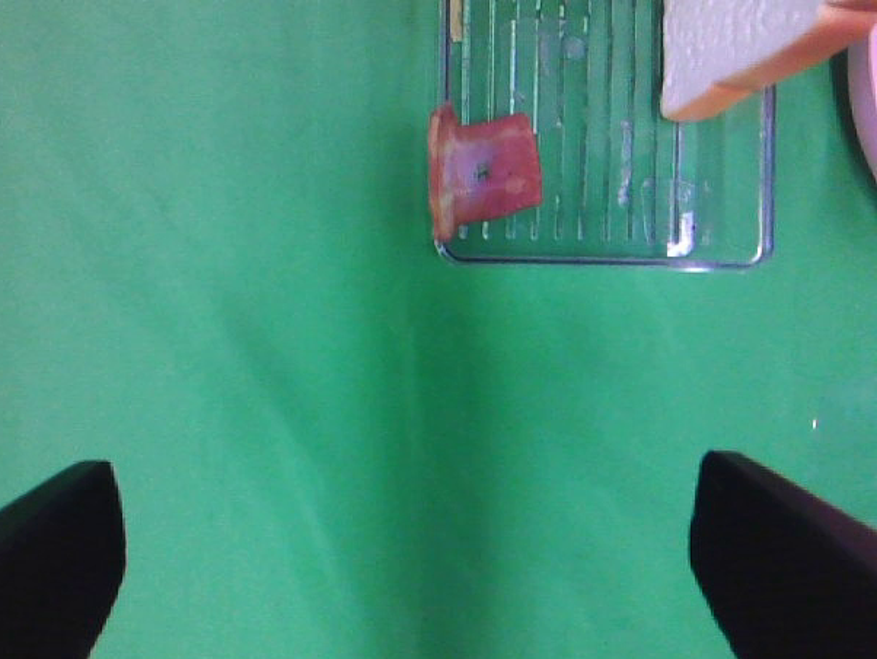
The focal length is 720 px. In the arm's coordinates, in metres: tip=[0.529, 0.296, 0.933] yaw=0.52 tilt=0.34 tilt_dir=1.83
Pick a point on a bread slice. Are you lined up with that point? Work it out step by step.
Bread slice: at (729, 50)
Going straight down, the gripper lands at: (358, 373)
Offset right in the image ≈ 0.139 m
Offset up in the image ≈ 0.131 m
Image right, in the arm's axes = (cos(yaw), sin(yaw)) = (cos(0.52), sin(0.52)) = (0.868, 0.497)
Image up, in the arm's axes = (-sin(yaw), cos(yaw)) = (-0.497, 0.868)
Move = offset right × image right + offset up × image up = 0.139 × (0.868, 0.497) + 0.131 × (-0.497, 0.868) = (0.056, 0.183) m
Target = tip + move = (0.529, 0.296) + (0.056, 0.183) = (0.585, 0.479) m
Distance to move = √(0.056² + 0.183²) = 0.191 m
Lined up (within 0.02 m)? 0.191 ≥ 0.02, so no
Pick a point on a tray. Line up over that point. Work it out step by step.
Tray: at (641, 188)
Going straight down, the gripper lands at: (358, 373)
Offset right in the image ≈ 0.130 m
Offset up in the image ≈ 0.086 m
Image right, in the arm's axes = (cos(yaw), sin(yaw)) = (cos(0.52), sin(0.52)) = (0.868, 0.497)
Image up, in the arm's axes = (-sin(yaw), cos(yaw)) = (-0.497, 0.868)
Move = offset right × image right + offset up × image up = 0.130 × (0.868, 0.497) + 0.086 × (-0.497, 0.868) = (0.070, 0.139) m
Target = tip + move = (0.529, 0.296) + (0.070, 0.139) = (0.599, 0.435) m
Distance to move = √(0.070² + 0.139²) = 0.156 m
Already lined up (within 0.02 m)? 0.156 ≥ 0.02, so no
